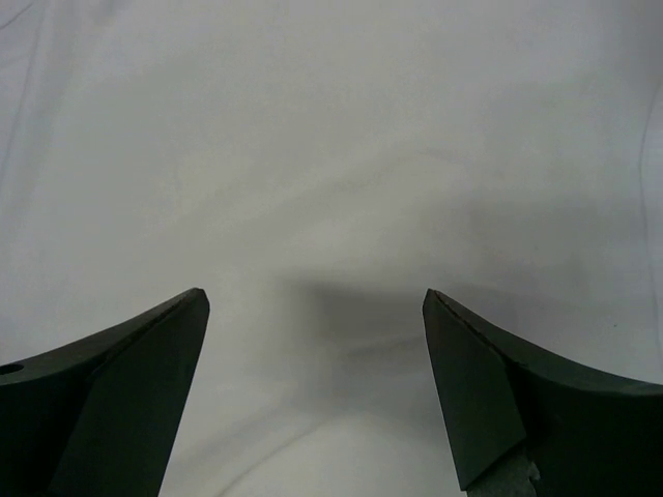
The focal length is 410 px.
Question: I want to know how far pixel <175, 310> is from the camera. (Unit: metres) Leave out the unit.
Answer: 0.121

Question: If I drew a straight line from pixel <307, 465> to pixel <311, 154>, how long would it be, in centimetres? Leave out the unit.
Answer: 18.0

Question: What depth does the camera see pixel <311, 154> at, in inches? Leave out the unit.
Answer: 8.0

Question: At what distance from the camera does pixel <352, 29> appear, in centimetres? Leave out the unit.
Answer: 18.5

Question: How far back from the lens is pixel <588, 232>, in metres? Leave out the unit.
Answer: 0.174

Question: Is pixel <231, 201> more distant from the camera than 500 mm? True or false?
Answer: false

